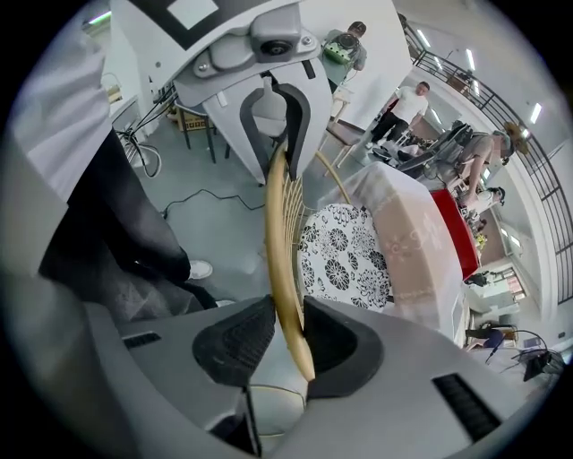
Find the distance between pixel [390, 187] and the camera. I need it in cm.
about 39.1 centimetres
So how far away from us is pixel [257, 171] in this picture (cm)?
about 12.9 centimetres
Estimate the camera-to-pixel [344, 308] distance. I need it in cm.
about 8.0 centimetres
